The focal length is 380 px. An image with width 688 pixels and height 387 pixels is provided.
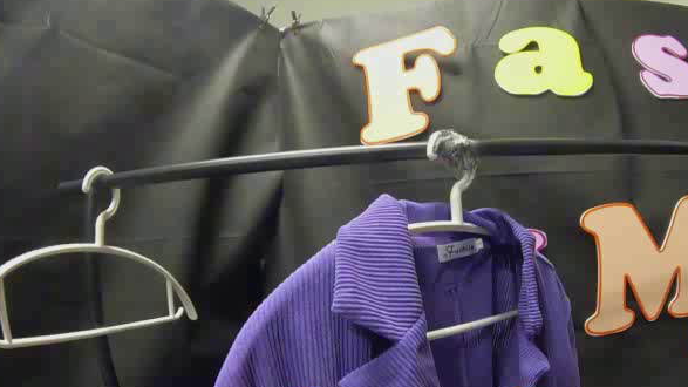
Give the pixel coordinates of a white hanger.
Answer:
[457,206]

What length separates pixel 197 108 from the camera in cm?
75.9

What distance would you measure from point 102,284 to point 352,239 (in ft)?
1.675

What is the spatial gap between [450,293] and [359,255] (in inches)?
4.48

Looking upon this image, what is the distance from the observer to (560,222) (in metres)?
0.588

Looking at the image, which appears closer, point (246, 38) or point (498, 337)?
point (498, 337)

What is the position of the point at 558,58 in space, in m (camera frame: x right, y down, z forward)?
(0.457, -0.358, 0.687)

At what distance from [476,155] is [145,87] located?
25.35 inches

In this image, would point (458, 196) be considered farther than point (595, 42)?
No

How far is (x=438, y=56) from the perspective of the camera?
0.821m

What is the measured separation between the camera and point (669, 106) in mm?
561

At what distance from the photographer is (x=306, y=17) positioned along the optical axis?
3.741ft

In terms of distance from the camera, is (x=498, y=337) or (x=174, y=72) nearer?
(x=498, y=337)

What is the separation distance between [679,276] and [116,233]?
0.998 meters

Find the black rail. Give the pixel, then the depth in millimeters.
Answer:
(416, 153), 298 millimeters

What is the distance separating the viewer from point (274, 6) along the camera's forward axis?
3.465ft

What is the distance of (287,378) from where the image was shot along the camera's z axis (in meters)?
0.163

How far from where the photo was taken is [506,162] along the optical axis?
0.661m

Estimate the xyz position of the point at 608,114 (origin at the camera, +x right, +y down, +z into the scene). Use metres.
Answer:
(0.524, -0.199, 0.608)
